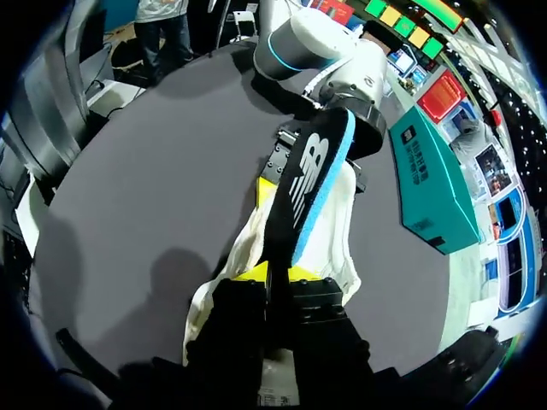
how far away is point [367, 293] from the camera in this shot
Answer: That's 23.2cm.
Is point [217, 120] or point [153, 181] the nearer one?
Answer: Pretty sure it's point [153, 181].
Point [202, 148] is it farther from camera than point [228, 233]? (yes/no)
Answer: yes
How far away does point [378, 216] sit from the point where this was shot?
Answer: The depth is 30.8cm.
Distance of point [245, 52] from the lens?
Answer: I'd estimate 43.4cm.
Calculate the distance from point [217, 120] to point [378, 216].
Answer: Roughly 33.8cm in a straight line.
